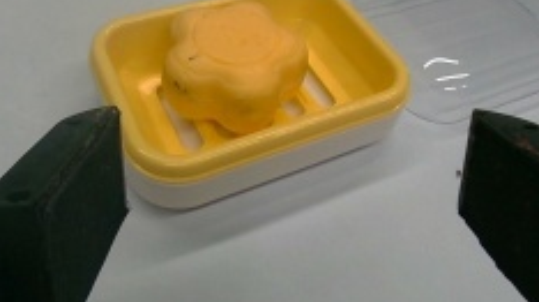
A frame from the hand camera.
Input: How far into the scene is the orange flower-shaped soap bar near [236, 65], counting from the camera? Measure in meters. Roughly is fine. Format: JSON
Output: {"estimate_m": 0.20}
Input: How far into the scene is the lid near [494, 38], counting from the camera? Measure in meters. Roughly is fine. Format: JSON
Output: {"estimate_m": 0.30}
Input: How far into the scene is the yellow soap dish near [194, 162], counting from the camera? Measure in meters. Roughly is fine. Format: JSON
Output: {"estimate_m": 0.18}
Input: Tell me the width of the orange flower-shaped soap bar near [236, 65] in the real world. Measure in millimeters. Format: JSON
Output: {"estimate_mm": 59}
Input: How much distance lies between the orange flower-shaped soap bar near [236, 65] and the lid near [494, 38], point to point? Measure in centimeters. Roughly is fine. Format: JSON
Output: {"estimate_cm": 18}
